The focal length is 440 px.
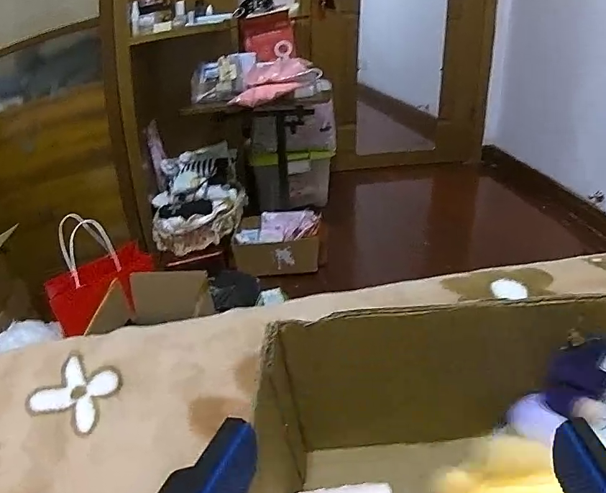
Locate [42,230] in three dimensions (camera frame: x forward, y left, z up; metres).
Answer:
(1.248, 0.845, 0.078)

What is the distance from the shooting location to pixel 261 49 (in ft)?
4.910

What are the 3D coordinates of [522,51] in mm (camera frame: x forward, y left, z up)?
(1667, -914, 906)

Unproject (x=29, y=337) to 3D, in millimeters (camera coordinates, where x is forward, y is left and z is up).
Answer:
(776, 578, -158)

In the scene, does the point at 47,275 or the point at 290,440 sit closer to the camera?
the point at 290,440

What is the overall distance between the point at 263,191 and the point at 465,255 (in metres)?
0.709

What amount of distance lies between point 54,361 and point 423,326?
344 millimetres

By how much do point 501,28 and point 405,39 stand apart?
47.1cm

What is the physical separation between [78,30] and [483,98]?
173.9 cm

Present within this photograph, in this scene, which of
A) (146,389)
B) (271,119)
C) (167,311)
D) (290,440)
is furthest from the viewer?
(271,119)

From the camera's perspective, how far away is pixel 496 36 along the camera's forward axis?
70.62 inches

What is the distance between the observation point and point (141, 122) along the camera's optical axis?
120.0 cm

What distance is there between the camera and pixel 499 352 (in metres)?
0.215

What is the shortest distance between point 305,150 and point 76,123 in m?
0.759

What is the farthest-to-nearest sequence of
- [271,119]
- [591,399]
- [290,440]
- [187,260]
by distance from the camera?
[271,119], [187,260], [290,440], [591,399]

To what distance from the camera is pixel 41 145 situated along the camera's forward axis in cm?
115.7

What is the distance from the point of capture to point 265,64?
43.63 inches

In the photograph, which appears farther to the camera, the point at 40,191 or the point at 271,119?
the point at 271,119

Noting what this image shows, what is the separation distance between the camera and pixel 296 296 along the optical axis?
117.3 centimetres

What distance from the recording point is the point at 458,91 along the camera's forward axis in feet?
6.211

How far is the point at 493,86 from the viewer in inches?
76.50

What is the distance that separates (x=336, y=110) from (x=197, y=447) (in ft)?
5.713

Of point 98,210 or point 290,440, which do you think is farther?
point 98,210
